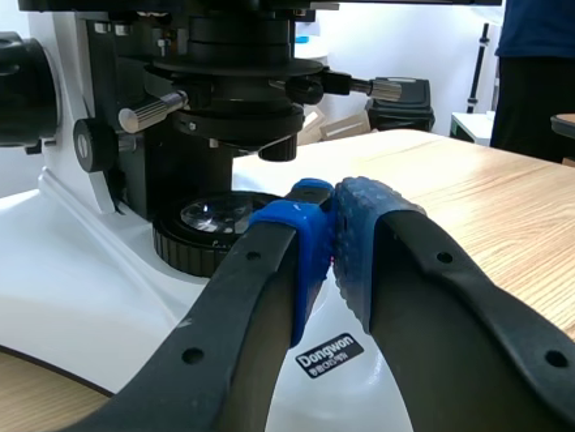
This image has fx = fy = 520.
sensor-to-point (x=214, y=68) distance - 6.3 inches
measured distance point (x=424, y=145) to point (x=407, y=102) - 58.8 inches
point (x=205, y=41)–point (x=277, y=102) distance - 1.2 inches
farther-by point (x=407, y=102) vs point (x=373, y=234) - 78.8 inches
